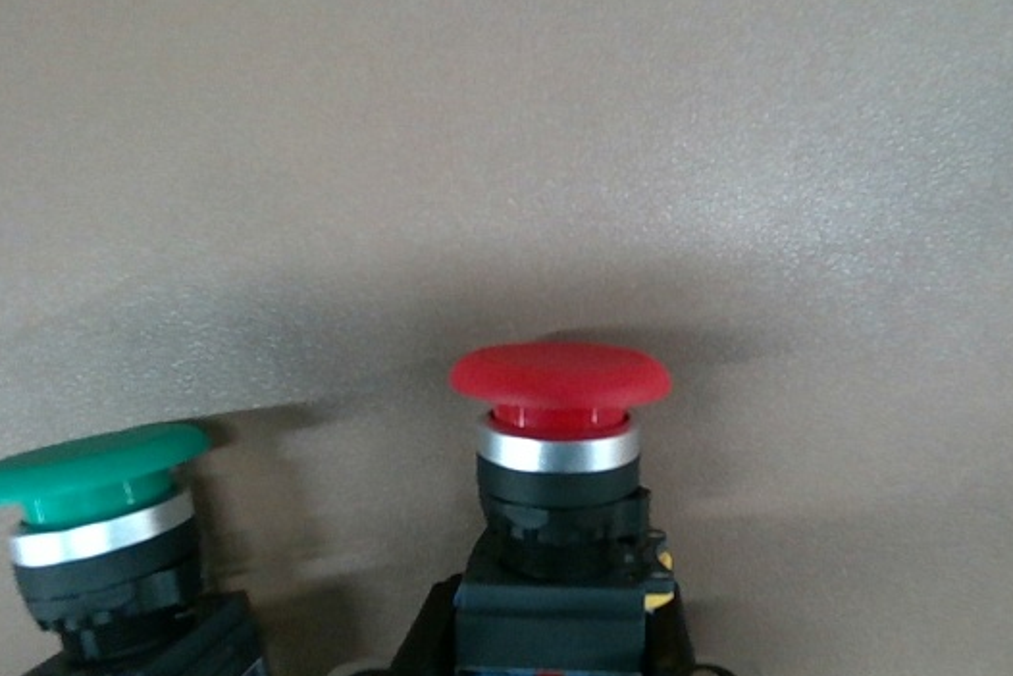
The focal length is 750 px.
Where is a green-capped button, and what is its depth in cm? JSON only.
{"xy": [91, 480], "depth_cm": 13.4}
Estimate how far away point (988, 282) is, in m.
0.148
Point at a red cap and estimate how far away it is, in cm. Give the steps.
Pixel: (549, 390)
Endpoints: (457, 390), (669, 390)
Span in pixels = 669 - 457 = 212 px
Real span ~ 3.9 cm
Distance = focal length * real span / span in pixels = 750 * 3.9 / 212 = 13.8 cm
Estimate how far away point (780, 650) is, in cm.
15.8
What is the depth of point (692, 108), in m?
0.148
